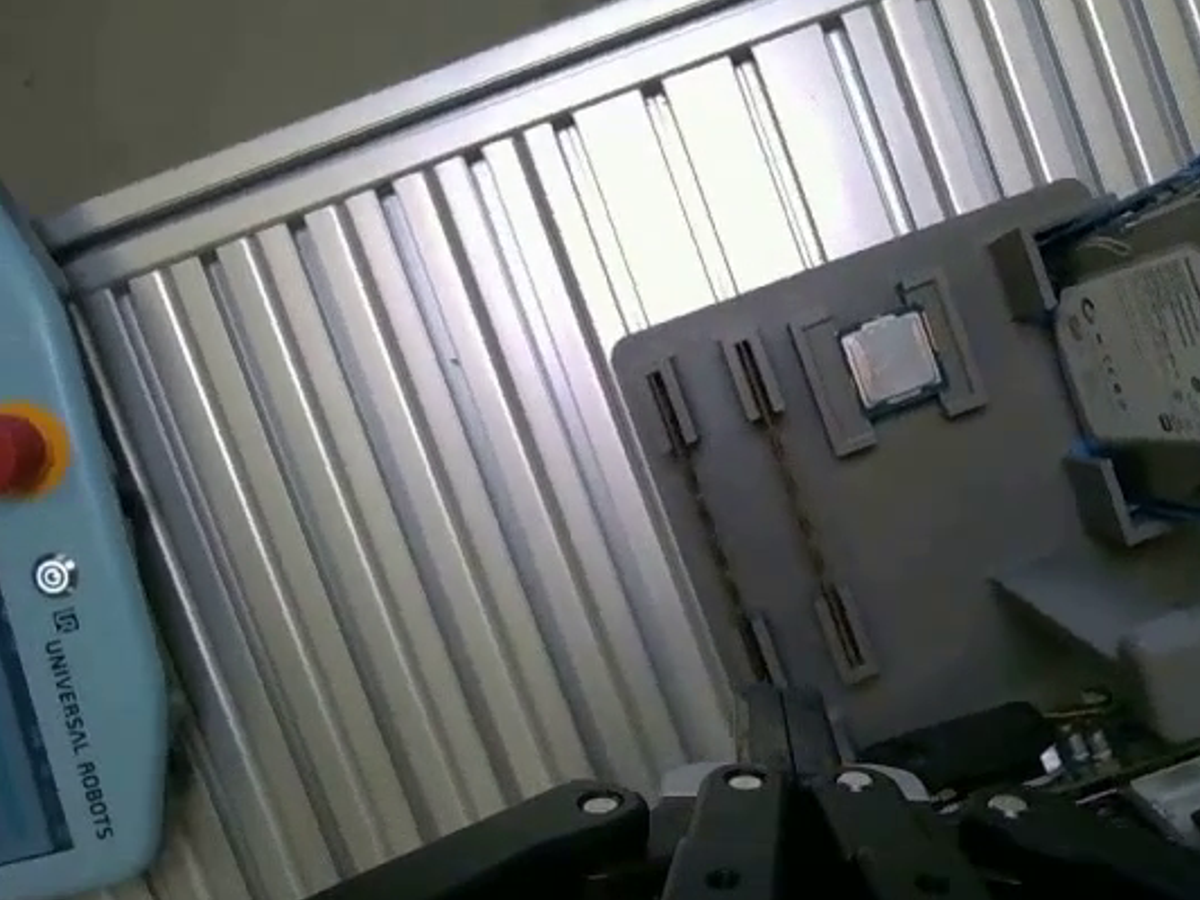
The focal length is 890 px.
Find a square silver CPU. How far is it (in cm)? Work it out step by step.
Location: (894, 359)
Endpoints: (879, 319), (903, 401)
Apparent size = √((903 - 879)² + (401 - 319)²) = 85 px
Physical size ≈ 3.4 cm
Distance from the camera = focal length × physical size / apparent size = 890 × 3.4 / 85 = 35.6 cm
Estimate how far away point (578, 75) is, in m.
0.37
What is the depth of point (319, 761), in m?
0.38
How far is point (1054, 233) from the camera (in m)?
0.33
